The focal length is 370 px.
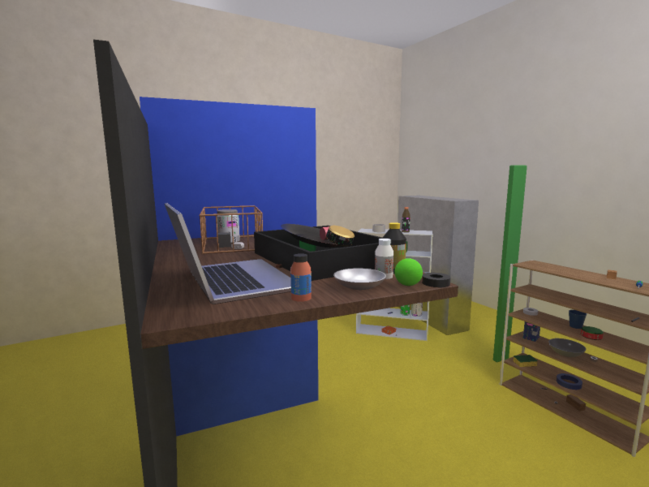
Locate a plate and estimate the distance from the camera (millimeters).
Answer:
[307, 234], 1272 millimeters

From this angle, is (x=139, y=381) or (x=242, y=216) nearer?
(x=139, y=381)

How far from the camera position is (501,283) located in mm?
2259

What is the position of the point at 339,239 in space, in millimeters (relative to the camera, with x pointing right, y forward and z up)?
(45, 1102, 13)

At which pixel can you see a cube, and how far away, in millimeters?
[224, 239], 1378 millimeters

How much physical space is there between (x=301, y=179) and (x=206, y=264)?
74.3 centimetres

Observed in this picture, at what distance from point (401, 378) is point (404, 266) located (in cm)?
152.3

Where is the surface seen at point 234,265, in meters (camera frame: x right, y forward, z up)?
(-0.259, 1.060, -0.062)

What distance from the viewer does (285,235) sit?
131.6 cm

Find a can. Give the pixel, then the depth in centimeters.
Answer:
(340, 235), 109.9 centimeters

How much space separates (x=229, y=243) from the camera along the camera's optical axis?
54.53 inches

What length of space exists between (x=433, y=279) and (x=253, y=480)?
1164mm

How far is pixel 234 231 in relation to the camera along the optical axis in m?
1.451

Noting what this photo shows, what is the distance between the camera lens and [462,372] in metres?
2.237

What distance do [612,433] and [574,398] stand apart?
21.7 centimetres

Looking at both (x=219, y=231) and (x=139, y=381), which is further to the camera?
(x=219, y=231)

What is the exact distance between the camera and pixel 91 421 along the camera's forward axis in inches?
71.21

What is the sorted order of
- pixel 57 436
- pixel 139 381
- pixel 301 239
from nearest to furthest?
pixel 139 381
pixel 301 239
pixel 57 436

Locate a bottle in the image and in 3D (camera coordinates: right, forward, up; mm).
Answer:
[300,278], at (-51, 781, -75)

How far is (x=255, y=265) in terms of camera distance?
106.2 cm

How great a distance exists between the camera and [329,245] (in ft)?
3.692
